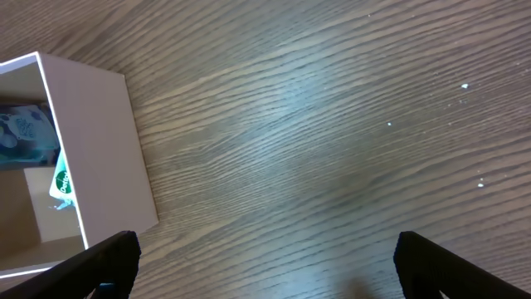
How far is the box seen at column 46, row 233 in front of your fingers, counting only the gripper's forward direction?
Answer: The box seen at column 46, row 233: 0.208 meters.
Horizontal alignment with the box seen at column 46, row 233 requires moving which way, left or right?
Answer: That's left.
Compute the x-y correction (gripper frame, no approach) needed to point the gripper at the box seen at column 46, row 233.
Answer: It's 0.296 meters left and 0.185 meters down.
